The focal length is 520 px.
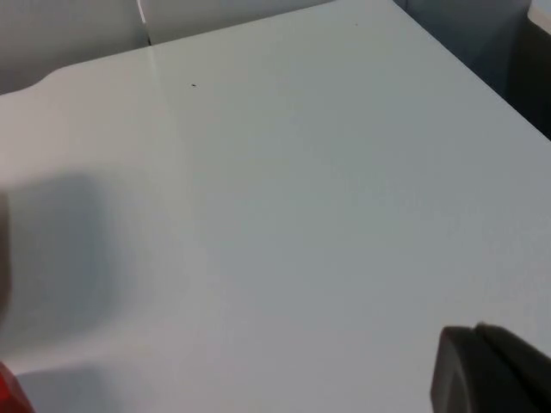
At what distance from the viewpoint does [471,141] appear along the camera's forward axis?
22.67 inches

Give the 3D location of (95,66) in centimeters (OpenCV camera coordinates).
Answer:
(-24.4, -21.3, 72.5)

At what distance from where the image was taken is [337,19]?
767mm

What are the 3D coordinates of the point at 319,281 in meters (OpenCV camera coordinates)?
(0.041, 0.054, 0.469)

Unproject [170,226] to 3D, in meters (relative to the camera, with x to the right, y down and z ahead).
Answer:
(-0.103, 0.005, 0.524)

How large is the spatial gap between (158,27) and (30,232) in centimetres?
37.7

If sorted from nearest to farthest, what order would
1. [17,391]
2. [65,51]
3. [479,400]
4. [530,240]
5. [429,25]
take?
[479,400]
[17,391]
[530,240]
[65,51]
[429,25]

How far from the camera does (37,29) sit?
0.708 metres

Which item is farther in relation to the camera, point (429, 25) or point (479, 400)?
point (429, 25)

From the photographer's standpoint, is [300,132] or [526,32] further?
[526,32]

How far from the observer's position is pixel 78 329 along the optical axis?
1.487 ft

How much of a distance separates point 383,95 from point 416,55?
9.7 centimetres

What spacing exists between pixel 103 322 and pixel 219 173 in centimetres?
20.1

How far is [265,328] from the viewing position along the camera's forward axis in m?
0.442

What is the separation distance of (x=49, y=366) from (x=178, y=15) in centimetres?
52.7

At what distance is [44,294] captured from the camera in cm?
48.0

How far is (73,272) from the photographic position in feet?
1.623

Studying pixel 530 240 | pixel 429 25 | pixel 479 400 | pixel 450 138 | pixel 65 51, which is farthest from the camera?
pixel 429 25

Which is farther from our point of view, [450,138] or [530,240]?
[450,138]

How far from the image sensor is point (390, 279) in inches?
18.31

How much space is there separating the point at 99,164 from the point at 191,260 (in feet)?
0.602

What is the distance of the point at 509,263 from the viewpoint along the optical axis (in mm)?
468

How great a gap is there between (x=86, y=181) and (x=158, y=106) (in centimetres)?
14.4
